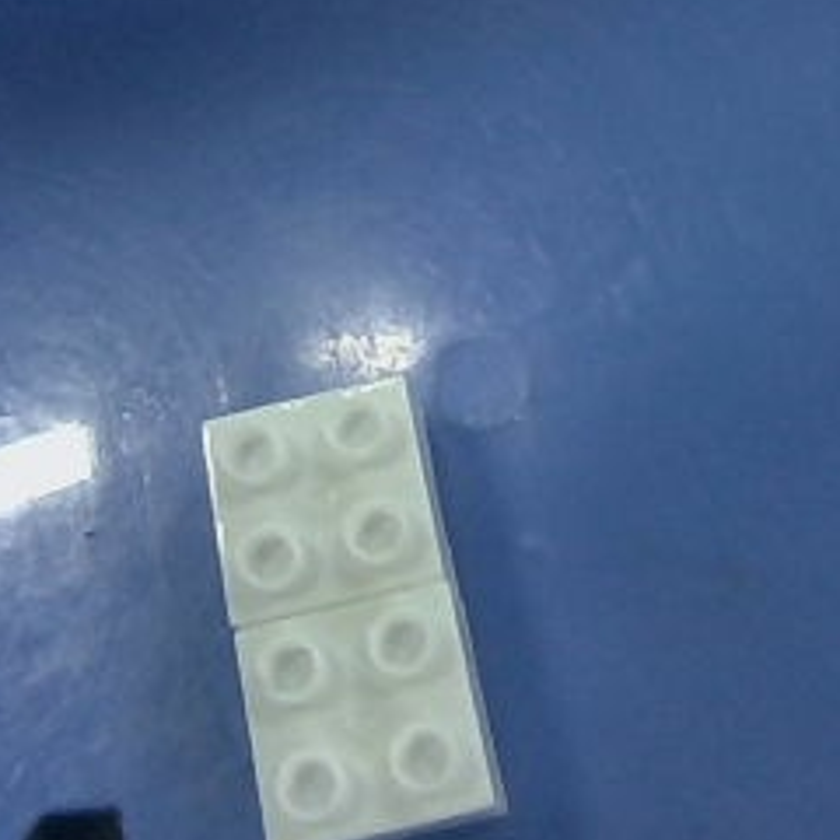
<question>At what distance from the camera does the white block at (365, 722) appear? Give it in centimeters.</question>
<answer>About 22.6 centimeters.</answer>
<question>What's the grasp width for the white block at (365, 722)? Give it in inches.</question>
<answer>About 1.2 inches.</answer>
